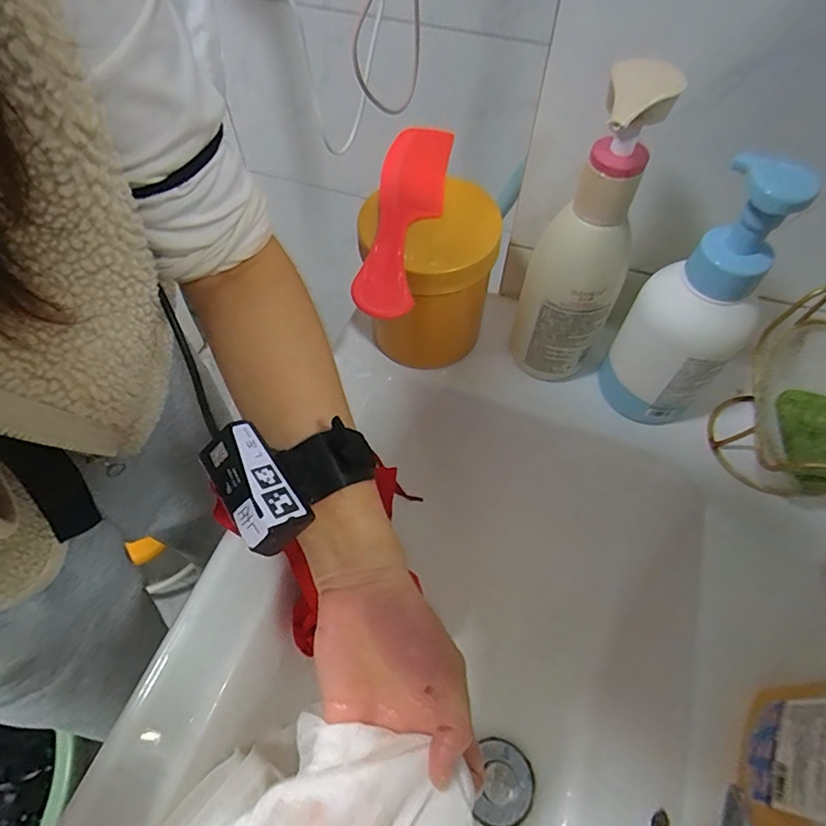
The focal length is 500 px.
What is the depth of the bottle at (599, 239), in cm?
36.6
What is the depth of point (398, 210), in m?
0.371
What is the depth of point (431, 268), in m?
0.379
